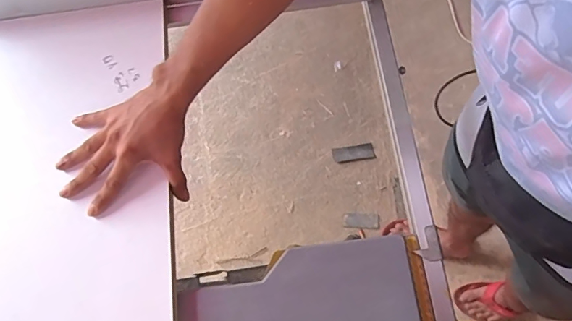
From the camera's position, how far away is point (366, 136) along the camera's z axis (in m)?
1.486

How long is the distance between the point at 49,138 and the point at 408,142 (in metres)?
0.472

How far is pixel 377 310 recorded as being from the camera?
495mm

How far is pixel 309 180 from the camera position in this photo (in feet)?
4.754

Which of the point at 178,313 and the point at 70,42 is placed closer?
the point at 178,313

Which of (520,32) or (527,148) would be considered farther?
(527,148)

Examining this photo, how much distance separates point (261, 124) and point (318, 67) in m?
0.316

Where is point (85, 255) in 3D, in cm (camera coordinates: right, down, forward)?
(-23.9, 11.4, 51.3)

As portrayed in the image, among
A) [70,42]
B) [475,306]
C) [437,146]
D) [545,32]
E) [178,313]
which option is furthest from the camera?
[437,146]

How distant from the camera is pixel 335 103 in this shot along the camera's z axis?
4.970 feet

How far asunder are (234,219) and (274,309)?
929 mm

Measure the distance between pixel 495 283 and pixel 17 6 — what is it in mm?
1312

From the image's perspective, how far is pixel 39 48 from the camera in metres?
0.599

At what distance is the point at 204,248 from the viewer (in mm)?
1396

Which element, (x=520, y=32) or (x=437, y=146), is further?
(x=437, y=146)

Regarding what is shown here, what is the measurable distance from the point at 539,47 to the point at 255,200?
121.7 centimetres

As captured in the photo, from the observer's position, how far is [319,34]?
1.609 metres

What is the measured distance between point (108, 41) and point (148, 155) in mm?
200

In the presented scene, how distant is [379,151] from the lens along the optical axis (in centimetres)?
146.2

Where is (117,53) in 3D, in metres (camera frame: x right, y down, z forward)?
(-0.236, -0.151, 0.602)

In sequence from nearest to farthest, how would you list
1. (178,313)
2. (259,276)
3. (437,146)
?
(178,313) → (259,276) → (437,146)

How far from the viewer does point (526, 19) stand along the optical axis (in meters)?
0.258

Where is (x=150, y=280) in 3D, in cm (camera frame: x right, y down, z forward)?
(-15.8, 14.0, 50.2)
